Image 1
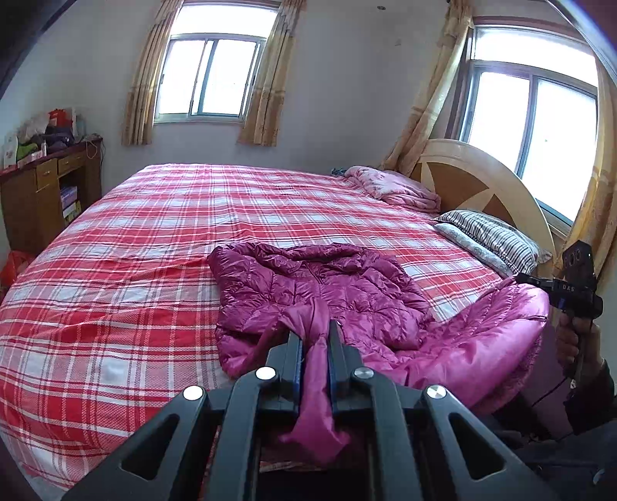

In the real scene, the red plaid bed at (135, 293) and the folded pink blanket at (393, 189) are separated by 134.5 centimeters, point to point.
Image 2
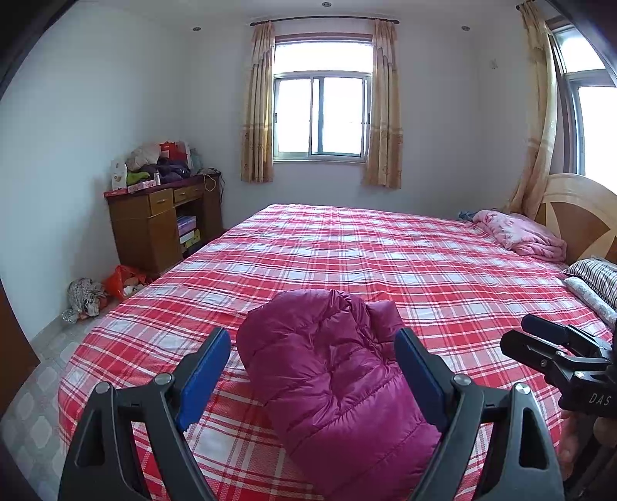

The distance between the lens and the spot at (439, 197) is 206.4 centimeters.
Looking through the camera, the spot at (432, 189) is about 205.0 centimeters away.
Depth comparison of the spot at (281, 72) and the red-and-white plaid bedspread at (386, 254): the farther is the spot at (281, 72).
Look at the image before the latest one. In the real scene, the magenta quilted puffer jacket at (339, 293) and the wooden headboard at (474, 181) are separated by 134.4 centimeters, point to point.
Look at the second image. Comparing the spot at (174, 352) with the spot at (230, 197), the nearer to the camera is the spot at (174, 352).
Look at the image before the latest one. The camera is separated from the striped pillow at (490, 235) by 86.5 centimeters.
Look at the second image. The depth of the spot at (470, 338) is 38.8 centimeters.
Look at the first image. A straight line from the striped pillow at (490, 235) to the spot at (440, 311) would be 69.9 centimeters long.
